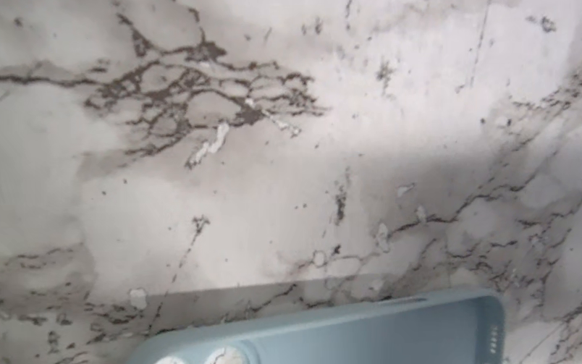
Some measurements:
### Give the 3D distance separating the point at x=552, y=228 and the point at x=460, y=250. Reply in plain English.
The straight-line distance between the point at x=552, y=228 and the point at x=460, y=250 is 57mm.

### How far does the camera sit from the point at x=552, y=228? Reply in plain English.
Measured from the camera, the point at x=552, y=228 is 224mm away.

### How much distance lies between the point at x=536, y=174 and the point at x=46, y=131, point to point? Reply in plain English.
In the real scene, the point at x=536, y=174 and the point at x=46, y=131 are separated by 188mm, point to point.

